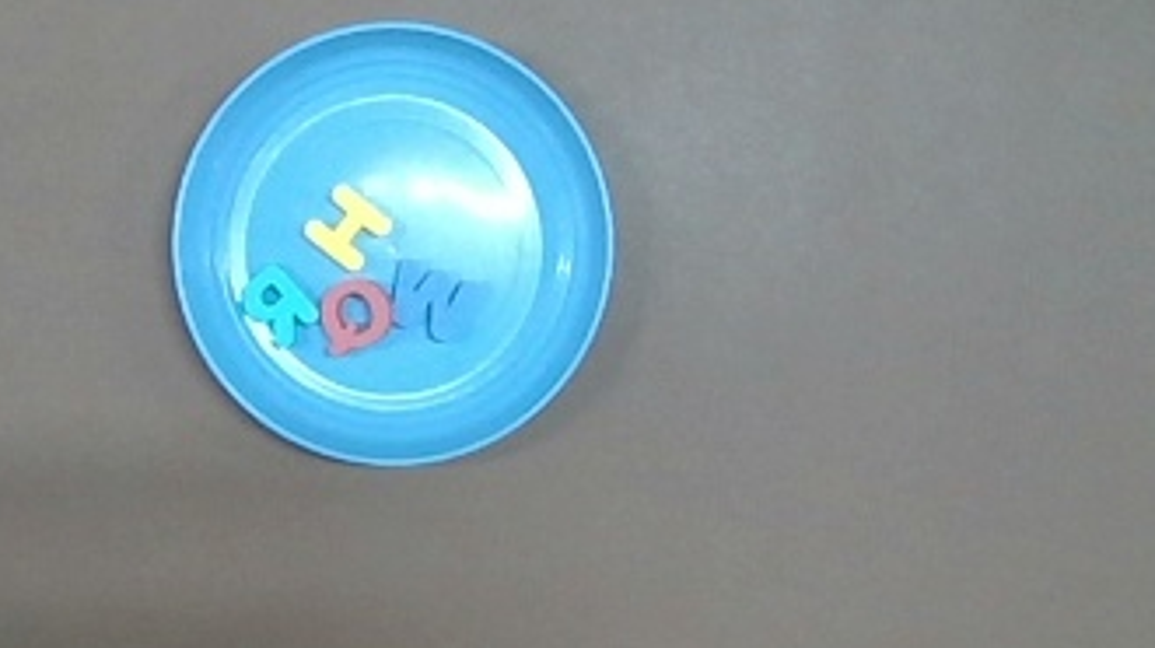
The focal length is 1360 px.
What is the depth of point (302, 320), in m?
0.63
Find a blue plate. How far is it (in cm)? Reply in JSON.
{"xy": [393, 229], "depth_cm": 62.3}
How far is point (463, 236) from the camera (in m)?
0.62
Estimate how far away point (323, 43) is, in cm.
60.0
